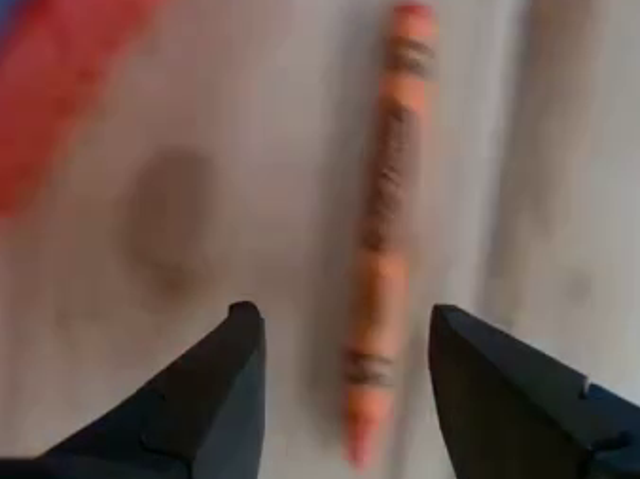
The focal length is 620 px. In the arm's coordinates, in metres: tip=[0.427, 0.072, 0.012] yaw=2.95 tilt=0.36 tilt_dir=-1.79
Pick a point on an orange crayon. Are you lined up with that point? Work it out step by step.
Orange crayon: pixel (383, 273)
Going straight down, the gripper lands at: (352, 319)
Offset right in the picture ≈ 0.007 m
Offset up in the picture ≈ 0.008 m
Picture right, in the arm's axes = (cos(yaw), sin(yaw)) = (cos(2.95), sin(2.95)) = (-0.982, 0.190)
Picture up, in the arm's axes = (-sin(yaw), cos(yaw)) = (-0.190, -0.982)
Move = offset right * picture right + offset up * picture up = 0.007 * (-0.982, 0.190) + 0.008 * (-0.190, -0.982) = (-0.008, -0.007) m
New position = tip + move = (0.427, 0.072) + (-0.008, -0.007) = (0.419, 0.065) m
Length of the move = sqrt((-0.008)^2 + (-0.007)^2) = 0.011 m
Lined up (within 0.02 m)? 0.011 < 0.02, so yes
